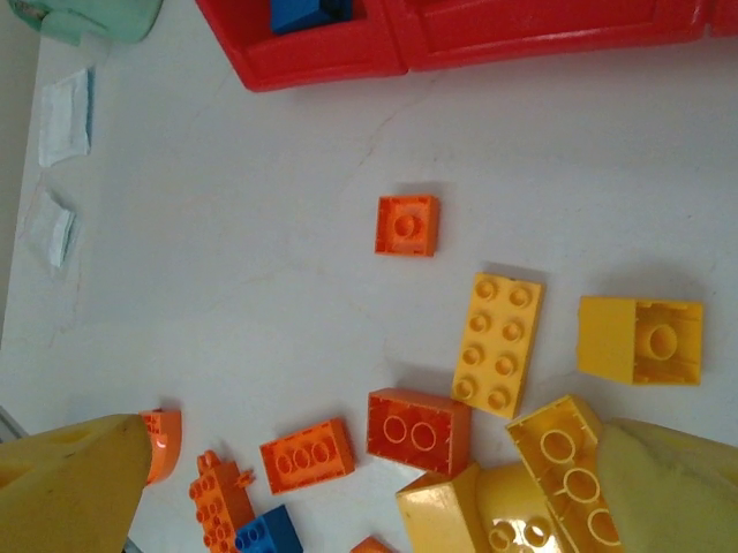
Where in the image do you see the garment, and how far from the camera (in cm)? no garment in this image
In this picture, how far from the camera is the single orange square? approximately 24.2 centimeters
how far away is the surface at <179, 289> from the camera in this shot approximately 37.1 centimeters
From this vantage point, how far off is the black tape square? not in this picture
